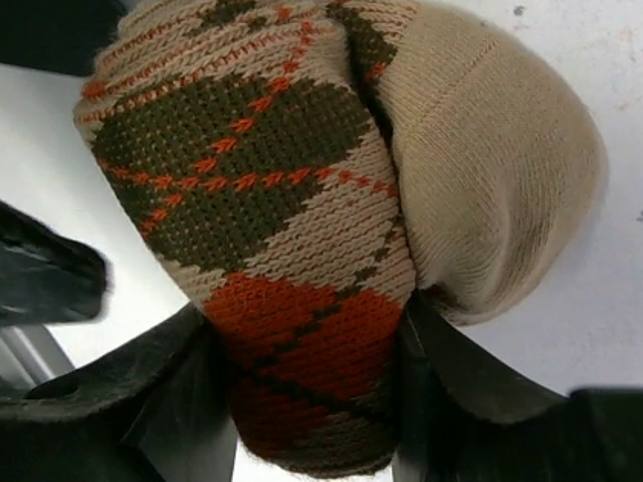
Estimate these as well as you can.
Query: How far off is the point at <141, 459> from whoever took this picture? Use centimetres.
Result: Approx. 6.8 cm.
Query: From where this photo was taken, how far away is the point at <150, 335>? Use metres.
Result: Approx. 0.101 m.
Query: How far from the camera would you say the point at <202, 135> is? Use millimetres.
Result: Approx. 89 mm.
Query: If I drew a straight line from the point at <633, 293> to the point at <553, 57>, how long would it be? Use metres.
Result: Approx. 0.054 m.
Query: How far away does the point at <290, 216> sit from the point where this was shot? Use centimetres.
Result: Approx. 9.4 cm.
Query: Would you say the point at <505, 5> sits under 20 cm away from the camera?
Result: Yes.
